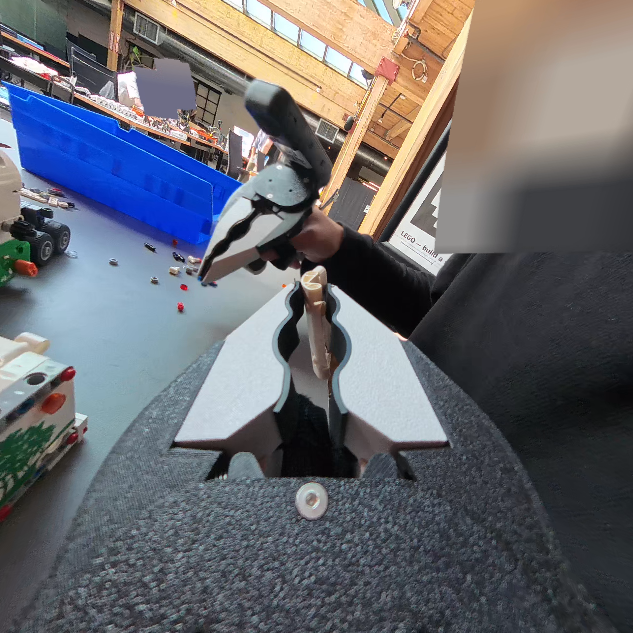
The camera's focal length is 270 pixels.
depth reading for the spot at pixel x=603, y=356 - 0.170 m
which farther the spot at pixel x=75, y=264 or the spot at pixel x=9, y=236 - the spot at pixel x=75, y=264
lens-to-spot at pixel x=580, y=315 distance - 0.192 m
